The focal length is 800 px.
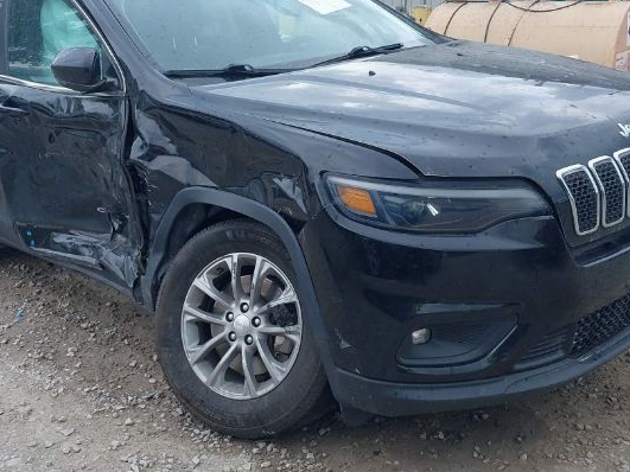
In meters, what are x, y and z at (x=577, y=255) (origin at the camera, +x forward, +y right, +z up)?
(2.58, 0.83, -0.06)

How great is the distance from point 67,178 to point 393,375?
1.85 m

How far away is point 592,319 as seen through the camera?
9.03 ft

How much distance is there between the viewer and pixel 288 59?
11.4 ft

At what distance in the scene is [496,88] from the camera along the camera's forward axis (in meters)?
3.01

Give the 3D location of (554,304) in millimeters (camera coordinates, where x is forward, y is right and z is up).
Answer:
(2539, 742, -211)

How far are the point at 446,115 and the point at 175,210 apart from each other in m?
1.08

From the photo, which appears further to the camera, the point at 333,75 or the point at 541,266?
the point at 333,75

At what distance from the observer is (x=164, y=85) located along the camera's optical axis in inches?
123

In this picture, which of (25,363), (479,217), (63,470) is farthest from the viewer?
(25,363)

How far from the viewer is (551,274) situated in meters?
2.51

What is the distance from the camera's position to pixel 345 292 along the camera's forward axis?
2538 mm

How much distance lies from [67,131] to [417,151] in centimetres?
176

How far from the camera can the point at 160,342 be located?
3.17 meters

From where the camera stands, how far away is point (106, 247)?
3.53m

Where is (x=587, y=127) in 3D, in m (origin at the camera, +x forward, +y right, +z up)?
(2.72, 0.91, 0.36)

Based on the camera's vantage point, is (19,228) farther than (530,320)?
Yes

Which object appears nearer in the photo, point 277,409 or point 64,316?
point 277,409

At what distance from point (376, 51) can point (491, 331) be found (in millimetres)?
1652

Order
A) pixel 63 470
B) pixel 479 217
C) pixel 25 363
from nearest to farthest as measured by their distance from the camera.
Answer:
1. pixel 479 217
2. pixel 63 470
3. pixel 25 363

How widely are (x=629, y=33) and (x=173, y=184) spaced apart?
17.3ft

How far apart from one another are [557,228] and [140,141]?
1.62 m

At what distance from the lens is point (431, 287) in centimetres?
247
